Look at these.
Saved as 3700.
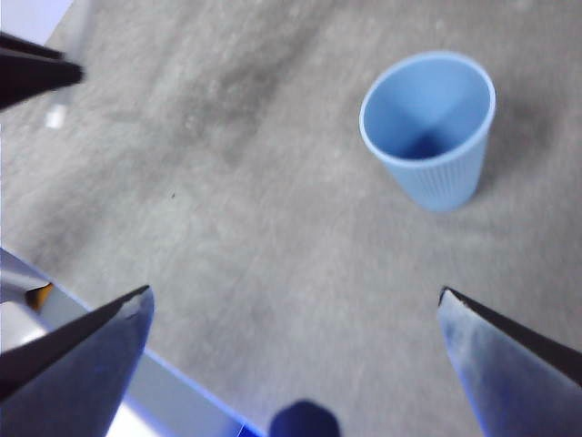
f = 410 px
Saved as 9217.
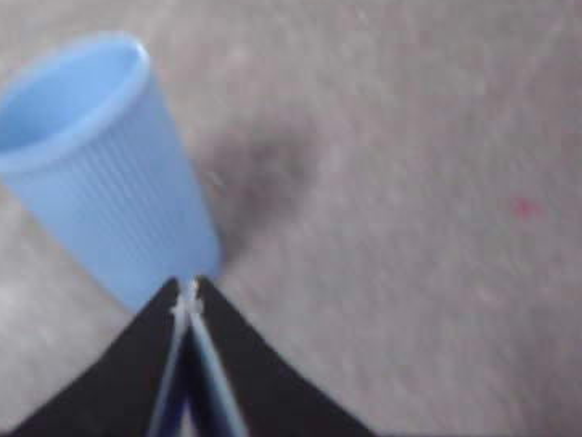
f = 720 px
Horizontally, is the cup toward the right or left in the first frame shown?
Right

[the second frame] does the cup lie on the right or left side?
Left

